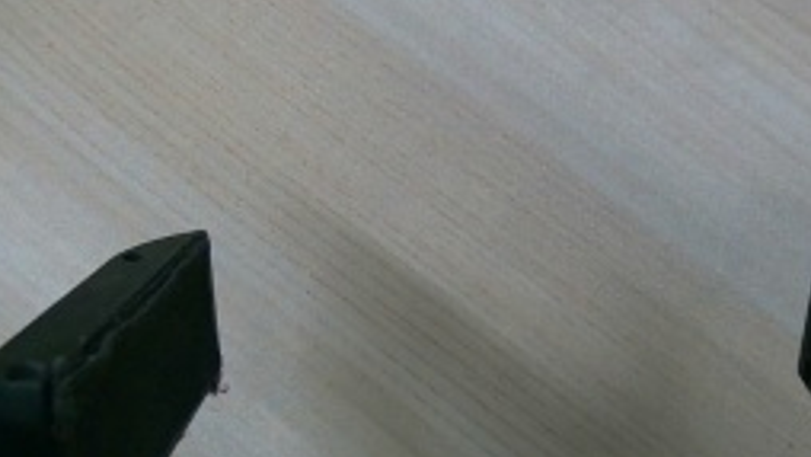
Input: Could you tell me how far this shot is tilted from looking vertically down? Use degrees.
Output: 9
